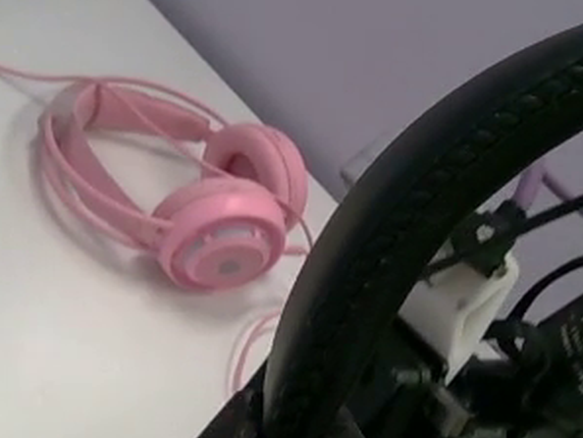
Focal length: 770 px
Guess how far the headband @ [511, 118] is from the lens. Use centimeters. The headband @ [511, 118] sits about 10.4 centimeters away.
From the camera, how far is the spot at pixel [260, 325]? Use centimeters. 65.7 centimeters, roughly.
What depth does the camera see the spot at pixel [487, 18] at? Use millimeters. 725 millimeters, roughly.
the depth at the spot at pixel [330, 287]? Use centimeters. 10.7 centimeters or so.
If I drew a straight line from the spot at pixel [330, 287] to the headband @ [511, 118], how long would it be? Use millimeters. They're about 33 millimeters apart.
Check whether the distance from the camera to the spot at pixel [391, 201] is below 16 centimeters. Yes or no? Yes.
